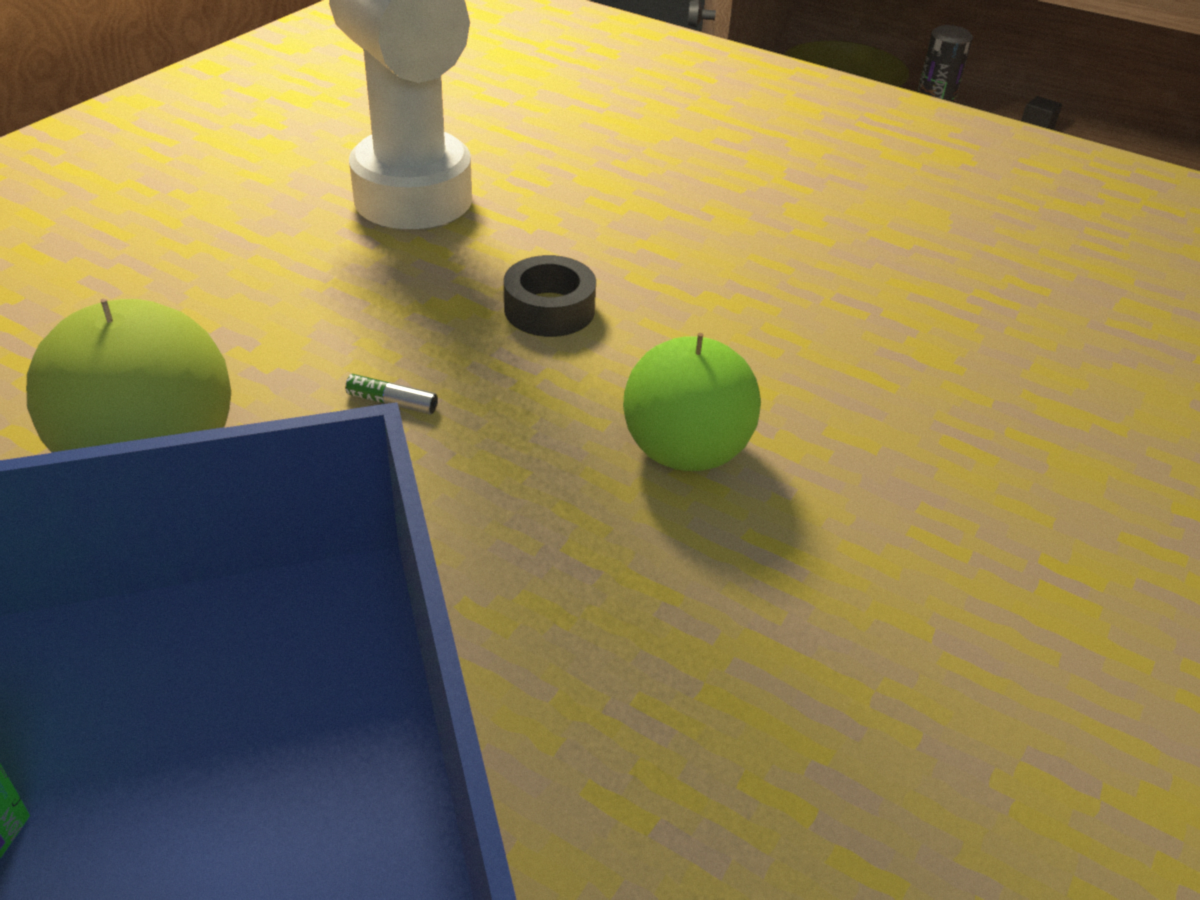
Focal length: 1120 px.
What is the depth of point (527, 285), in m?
0.604
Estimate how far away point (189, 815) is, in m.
0.373
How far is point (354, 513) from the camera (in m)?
0.448
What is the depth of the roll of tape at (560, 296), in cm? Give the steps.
Physical span ≈ 4.7 cm
Opposite edges: (504, 296), (595, 296)
Span in pixels = 595 − 504 = 91 px
Depth = focal length × physical span / span in pixels = 1120 × 4.7 / 91 = 57.8 cm
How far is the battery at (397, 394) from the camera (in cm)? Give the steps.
Physical span ≈ 4.6 cm
Opposite edges: (346, 383), (437, 404)
Span in pixels = √((437 − 346)² + (404 − 383)²) = 93 px
Depth = focal length × physical span / span in pixels = 1120 × 4.6 / 93 = 55.4 cm
